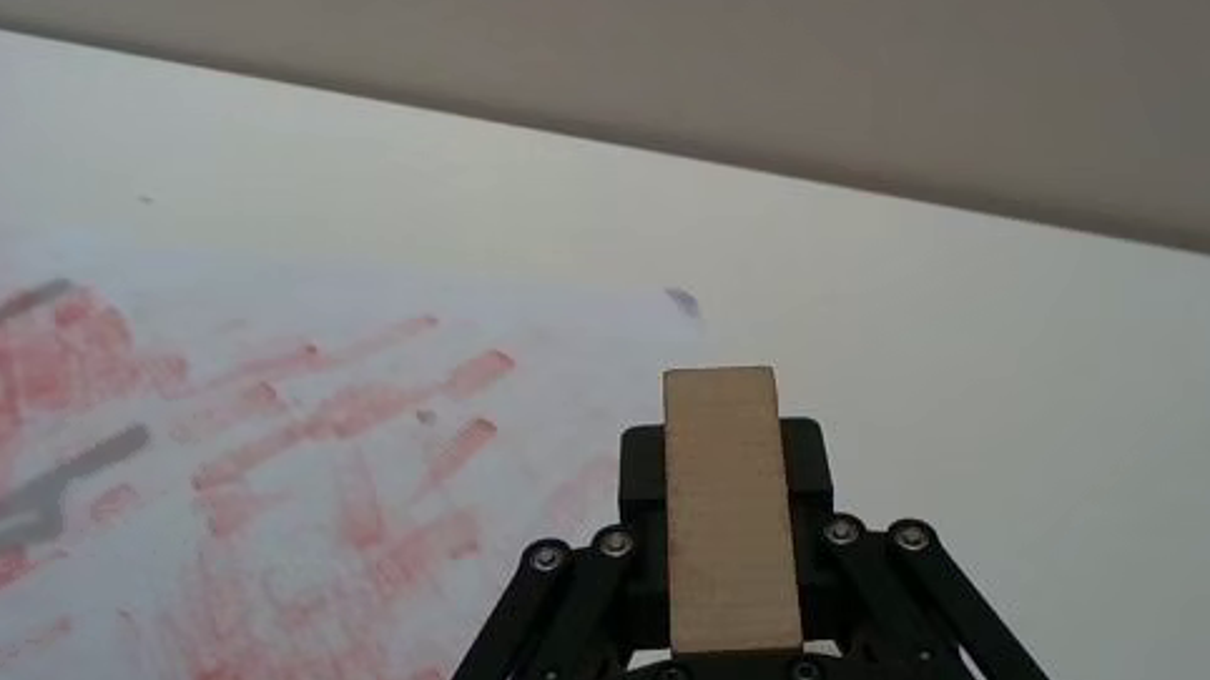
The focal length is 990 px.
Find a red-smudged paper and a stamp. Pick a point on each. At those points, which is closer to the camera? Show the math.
Red-smudged paper: at (224, 452), depth ≈ 28.9 cm
Stamp: at (729, 533), depth ≈ 14.5 cm
Depths: 14.5 < 28.9
Closer to the camera: stamp
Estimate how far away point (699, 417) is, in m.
0.159
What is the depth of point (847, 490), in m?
0.275
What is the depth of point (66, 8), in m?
0.489
